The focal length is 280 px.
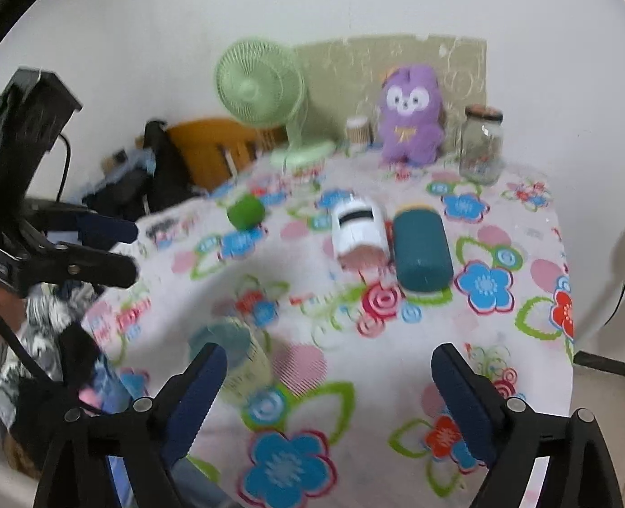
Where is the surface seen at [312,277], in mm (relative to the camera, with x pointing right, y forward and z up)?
(-1, 357, -30)

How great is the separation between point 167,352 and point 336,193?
38.5cm

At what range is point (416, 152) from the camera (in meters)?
0.522

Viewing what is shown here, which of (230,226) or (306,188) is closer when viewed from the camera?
(230,226)

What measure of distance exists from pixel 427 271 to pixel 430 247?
28 millimetres

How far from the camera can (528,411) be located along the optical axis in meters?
0.054

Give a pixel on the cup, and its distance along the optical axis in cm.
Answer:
(235, 359), 21.2 cm

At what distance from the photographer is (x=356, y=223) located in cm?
32.0

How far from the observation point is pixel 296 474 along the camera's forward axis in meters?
0.183

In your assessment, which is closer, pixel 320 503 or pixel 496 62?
pixel 320 503

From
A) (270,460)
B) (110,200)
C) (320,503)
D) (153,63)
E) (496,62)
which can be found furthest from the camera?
(110,200)

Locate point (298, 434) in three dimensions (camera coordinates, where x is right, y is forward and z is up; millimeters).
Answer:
(-14, 212, -161)

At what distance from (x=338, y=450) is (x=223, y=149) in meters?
1.020

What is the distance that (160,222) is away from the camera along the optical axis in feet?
2.481

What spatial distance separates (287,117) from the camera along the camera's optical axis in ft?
1.820

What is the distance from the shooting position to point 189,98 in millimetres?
876

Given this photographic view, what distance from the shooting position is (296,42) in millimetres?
572

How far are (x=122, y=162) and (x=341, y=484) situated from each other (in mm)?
1632
